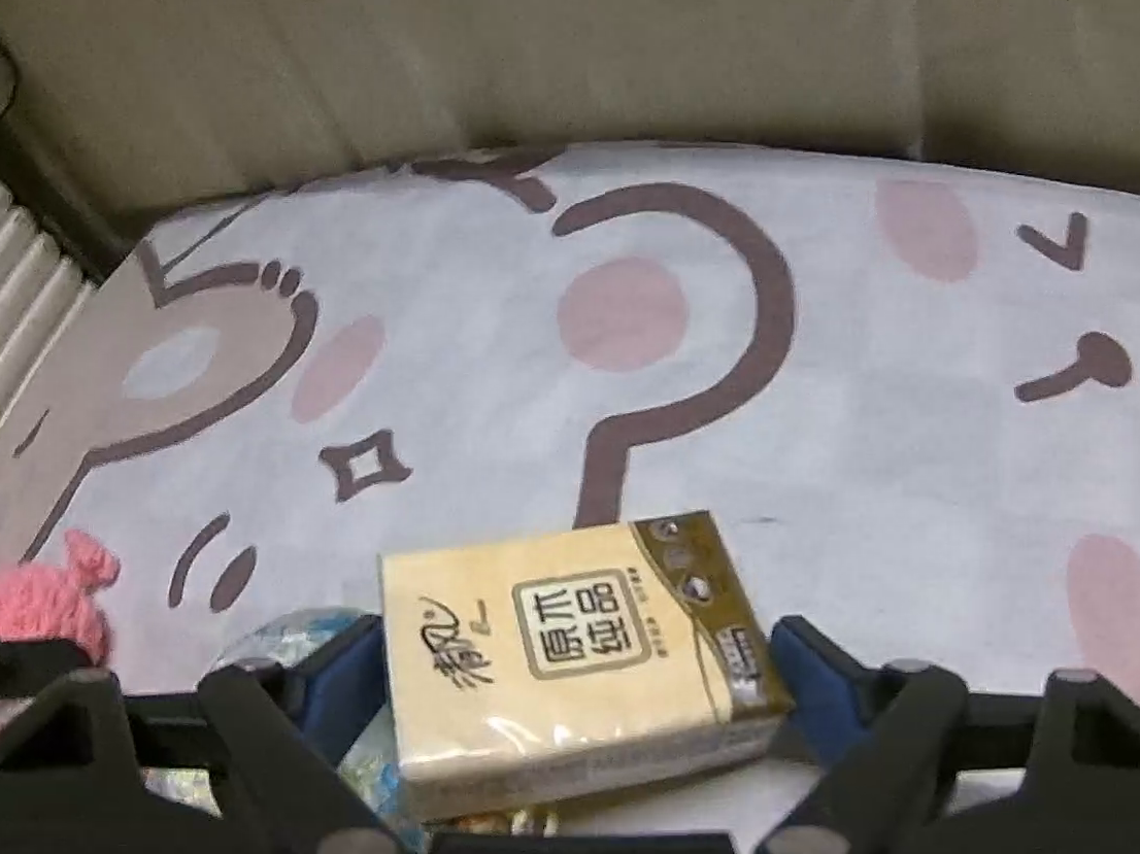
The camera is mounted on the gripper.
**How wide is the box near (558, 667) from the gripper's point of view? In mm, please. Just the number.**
61

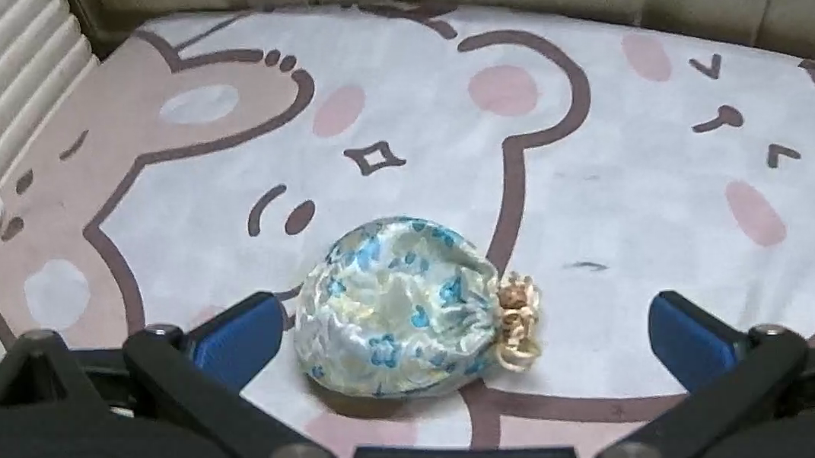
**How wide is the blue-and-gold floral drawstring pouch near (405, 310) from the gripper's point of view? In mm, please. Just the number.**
102

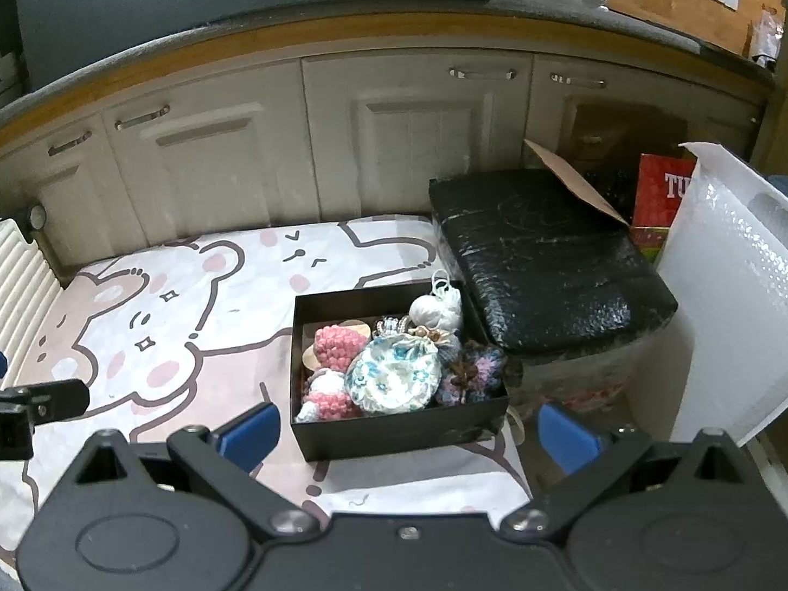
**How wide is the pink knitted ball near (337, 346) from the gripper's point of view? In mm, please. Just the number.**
44

